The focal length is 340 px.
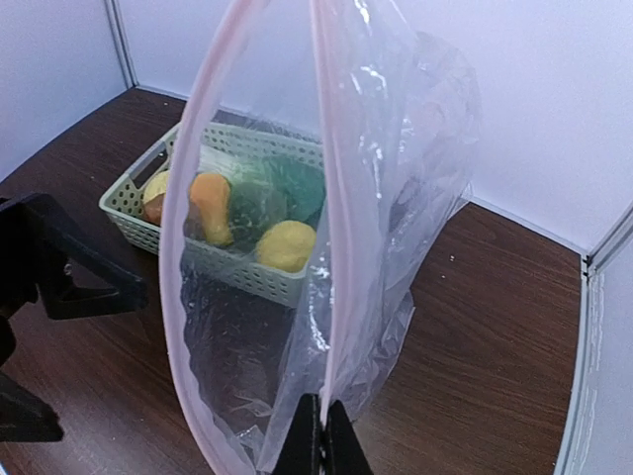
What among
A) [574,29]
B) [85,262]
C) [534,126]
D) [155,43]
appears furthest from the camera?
[155,43]

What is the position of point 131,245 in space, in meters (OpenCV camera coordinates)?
(-0.269, 0.015, 0.423)

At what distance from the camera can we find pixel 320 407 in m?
0.086

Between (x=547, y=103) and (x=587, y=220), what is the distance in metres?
0.211

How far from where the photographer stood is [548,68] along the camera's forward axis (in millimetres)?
335

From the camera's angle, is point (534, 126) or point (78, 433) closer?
point (78, 433)

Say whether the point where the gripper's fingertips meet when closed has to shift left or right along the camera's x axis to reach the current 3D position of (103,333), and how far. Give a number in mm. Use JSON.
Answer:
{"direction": "left", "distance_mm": 267}

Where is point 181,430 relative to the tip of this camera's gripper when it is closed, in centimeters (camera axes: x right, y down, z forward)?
(-14.3, 14.2, 18.6)

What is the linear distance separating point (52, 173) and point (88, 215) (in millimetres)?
208

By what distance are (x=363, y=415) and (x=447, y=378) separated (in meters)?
0.101

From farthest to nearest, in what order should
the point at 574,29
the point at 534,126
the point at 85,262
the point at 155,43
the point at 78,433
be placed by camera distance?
the point at 155,43 > the point at 534,126 > the point at 574,29 > the point at 78,433 > the point at 85,262

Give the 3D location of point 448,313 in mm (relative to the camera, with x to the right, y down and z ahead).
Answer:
(153, 94, 378)

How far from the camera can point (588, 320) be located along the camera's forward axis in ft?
1.222

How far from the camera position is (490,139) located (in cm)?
45.2

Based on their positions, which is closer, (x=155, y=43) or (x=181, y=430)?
(x=181, y=430)

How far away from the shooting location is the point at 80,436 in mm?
254

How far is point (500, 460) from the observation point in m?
0.263

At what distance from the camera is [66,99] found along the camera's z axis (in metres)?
0.640

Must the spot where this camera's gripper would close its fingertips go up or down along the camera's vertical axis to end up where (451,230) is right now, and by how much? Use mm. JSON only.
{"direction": "up", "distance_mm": 62}

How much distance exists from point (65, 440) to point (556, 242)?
73.2cm

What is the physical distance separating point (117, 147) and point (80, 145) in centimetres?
11.9

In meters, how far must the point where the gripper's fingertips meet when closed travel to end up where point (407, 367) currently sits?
0.275

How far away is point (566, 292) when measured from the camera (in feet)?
1.302

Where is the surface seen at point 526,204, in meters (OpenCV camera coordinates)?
(0.341, -0.052, 0.485)

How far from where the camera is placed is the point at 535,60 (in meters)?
0.339

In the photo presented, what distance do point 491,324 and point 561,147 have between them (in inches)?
10.89

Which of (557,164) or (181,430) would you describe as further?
(557,164)
